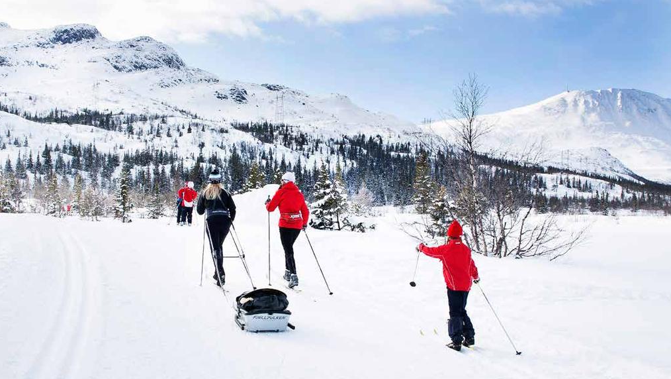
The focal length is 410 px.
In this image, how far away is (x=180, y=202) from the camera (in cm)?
1845

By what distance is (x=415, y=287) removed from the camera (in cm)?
897

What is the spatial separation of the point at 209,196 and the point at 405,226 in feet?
49.0

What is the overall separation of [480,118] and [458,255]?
28.9 feet

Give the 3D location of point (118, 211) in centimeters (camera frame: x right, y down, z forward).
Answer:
(-2912, 289, 5488)

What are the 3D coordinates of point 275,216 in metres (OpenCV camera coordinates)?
(-3.22, 1.48, 21.96)

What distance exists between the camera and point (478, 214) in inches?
524

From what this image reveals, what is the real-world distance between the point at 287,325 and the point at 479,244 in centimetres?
1022

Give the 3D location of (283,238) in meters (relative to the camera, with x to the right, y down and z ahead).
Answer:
(-1.01, 0.95, 7.90)

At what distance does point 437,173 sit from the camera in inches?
604

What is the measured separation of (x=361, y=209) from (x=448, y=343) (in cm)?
5260

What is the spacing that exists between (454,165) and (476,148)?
0.87 metres

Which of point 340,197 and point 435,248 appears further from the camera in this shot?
point 340,197

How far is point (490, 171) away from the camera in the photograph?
13.9m

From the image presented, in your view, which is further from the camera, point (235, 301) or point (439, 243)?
point (439, 243)

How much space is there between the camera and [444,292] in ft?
28.5

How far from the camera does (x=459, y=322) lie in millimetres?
5726

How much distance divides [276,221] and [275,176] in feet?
99.8

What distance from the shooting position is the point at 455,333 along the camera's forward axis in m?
5.71

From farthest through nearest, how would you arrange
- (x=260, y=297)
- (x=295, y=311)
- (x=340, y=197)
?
(x=340, y=197) → (x=295, y=311) → (x=260, y=297)

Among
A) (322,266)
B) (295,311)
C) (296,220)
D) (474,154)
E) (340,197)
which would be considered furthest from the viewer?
(340,197)

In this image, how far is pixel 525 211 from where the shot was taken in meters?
13.8

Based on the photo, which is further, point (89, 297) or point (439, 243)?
point (439, 243)
